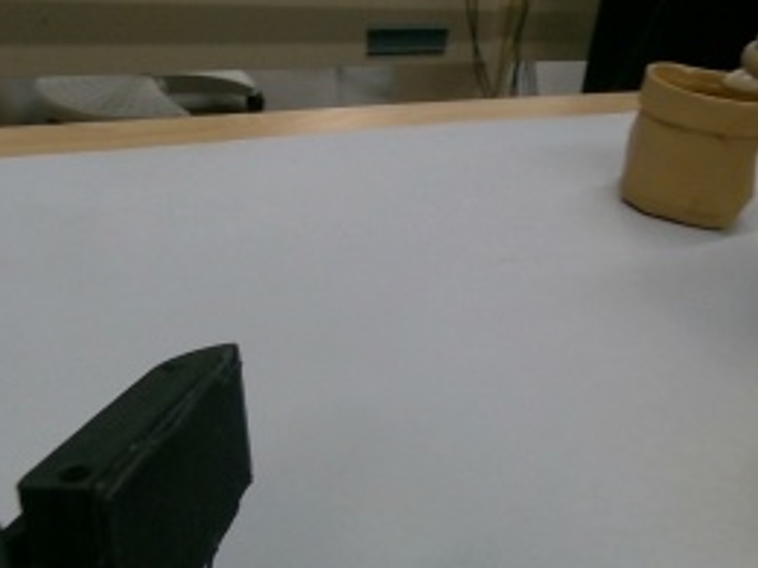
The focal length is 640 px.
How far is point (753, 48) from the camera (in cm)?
35.9
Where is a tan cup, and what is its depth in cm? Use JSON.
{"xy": [704, 123], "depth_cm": 34.7}
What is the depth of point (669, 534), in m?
0.207
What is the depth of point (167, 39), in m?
1.292
